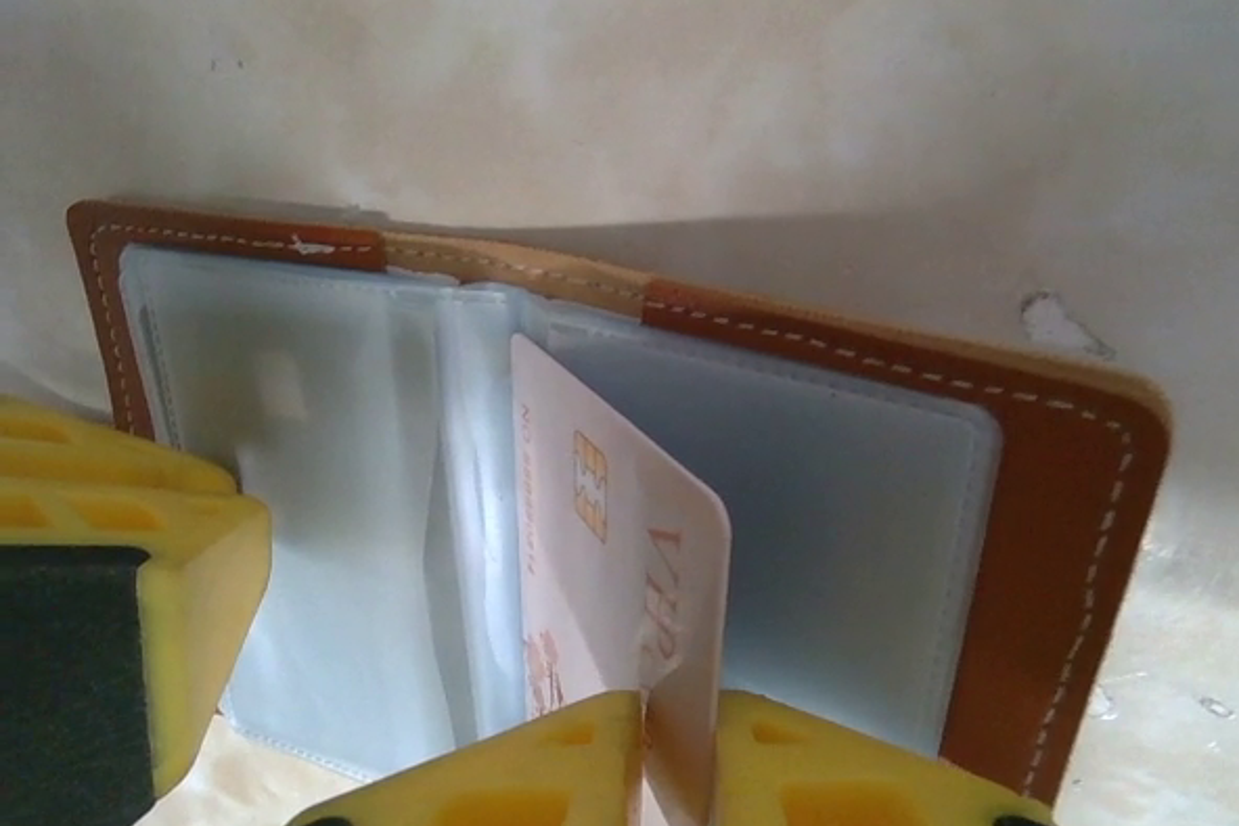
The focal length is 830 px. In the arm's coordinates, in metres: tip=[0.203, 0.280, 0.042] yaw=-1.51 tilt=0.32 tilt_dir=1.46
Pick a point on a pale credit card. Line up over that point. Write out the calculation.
Pale credit card: pixel (628, 515)
Where the gripper would land: (675, 729)
Error right in the image ≈ -0.008 m
Error up in the image ≈ 0.023 m
Image right, in the arm's axes = (cos(yaw), sin(yaw)) = (cos(-1.51), sin(-1.51)) = (0.061, -0.998)
Image up, in the arm's axes = (-sin(yaw), cos(yaw)) = (0.998, 0.061)
Move = error right × image right + error up × image up = -0.008 × (0.061, -0.998) + 0.023 × (0.998, 0.061) = (0.022, 0.009) m
New position = tip + move = (0.203, 0.280) + (0.022, 0.009) = (0.225, 0.289) m
Length of the move = √(0.022² + 0.009²) = 0.024 m
Lined up before moving (within 0.02 m)? 0.024 ≥ 0.02, so no
